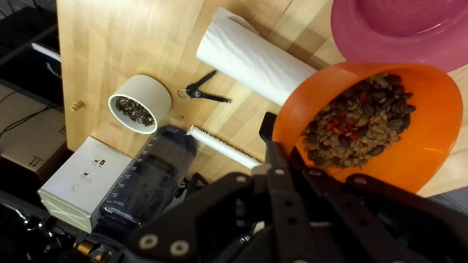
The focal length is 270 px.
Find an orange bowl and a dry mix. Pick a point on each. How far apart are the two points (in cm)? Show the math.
Orange bowl: pixel (435, 135), depth ~ 18.1 cm
Dry mix: pixel (358, 126), depth ~ 19.7 cm
Difference in the image plane ~ 4.5 cm
Depth difference = 19.7 - 18.1 = 1.6 cm
Total distance = sqrt(difference in the image plane**2 + depth difference**2) = sqrt(4.5**2 + 1.6**2) = 4.8 cm
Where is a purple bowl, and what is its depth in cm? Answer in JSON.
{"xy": [399, 45], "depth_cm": 25.3}
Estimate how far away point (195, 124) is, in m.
0.47
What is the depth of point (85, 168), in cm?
58.4
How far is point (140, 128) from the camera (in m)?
0.44
